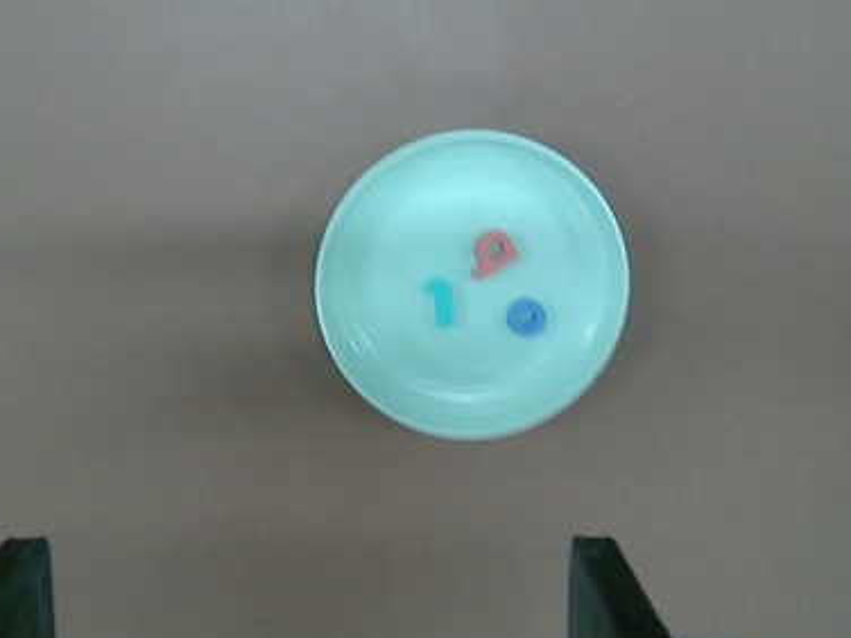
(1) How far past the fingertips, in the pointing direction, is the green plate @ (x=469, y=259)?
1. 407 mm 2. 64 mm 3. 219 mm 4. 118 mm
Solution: 1.
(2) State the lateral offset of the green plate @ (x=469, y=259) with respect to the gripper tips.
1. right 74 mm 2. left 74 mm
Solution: 1.
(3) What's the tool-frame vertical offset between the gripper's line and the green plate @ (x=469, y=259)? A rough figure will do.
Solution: Up 4 mm.
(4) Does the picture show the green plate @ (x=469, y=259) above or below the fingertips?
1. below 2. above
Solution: 2.
